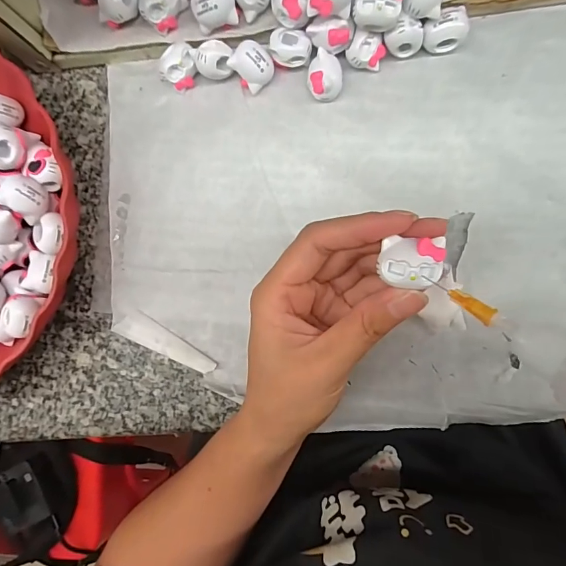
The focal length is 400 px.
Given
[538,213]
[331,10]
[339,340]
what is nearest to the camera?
[339,340]

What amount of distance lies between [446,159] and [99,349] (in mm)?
252

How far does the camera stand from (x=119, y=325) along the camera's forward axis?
0.257 m

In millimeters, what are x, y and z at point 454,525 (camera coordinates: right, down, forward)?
(91, 128, 210)

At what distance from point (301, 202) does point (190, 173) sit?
0.075 meters

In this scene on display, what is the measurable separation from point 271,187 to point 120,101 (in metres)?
0.115

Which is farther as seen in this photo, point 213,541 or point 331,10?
point 213,541

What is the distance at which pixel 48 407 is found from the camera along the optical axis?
0.271m

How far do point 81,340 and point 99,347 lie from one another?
14 mm

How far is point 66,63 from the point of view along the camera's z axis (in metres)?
0.262

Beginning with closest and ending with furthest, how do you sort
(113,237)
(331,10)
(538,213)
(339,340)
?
(339,340)
(331,10)
(538,213)
(113,237)

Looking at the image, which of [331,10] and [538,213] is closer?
[331,10]

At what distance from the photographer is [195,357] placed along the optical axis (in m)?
0.252

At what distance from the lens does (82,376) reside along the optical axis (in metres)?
0.268

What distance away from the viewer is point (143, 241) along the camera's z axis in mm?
259

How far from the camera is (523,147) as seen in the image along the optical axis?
0.232 m

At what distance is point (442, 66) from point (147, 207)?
0.201 m

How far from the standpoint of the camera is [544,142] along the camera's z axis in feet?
0.759

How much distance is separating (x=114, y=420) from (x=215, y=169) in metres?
0.179

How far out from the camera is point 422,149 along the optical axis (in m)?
0.240

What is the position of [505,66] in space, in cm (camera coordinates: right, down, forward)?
(13.1, -12.7, 23.4)

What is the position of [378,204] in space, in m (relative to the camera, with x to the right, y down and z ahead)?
(0.058, -0.047, 0.242)
